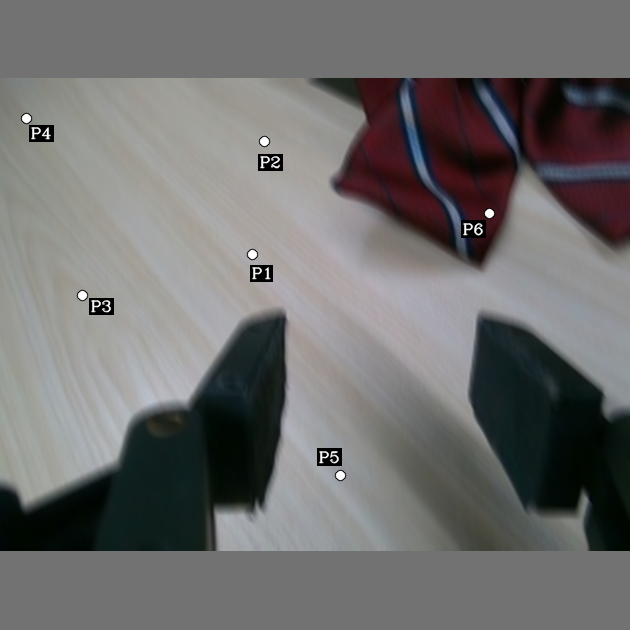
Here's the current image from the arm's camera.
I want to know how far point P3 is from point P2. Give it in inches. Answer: Approx. 4.4 inches
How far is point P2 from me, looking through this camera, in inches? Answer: Approx. 8.3 inches
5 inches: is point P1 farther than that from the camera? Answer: Yes
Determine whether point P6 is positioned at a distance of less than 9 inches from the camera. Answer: Yes
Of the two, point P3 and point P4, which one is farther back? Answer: Point P4
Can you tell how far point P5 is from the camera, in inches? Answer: Approx. 5.3 inches
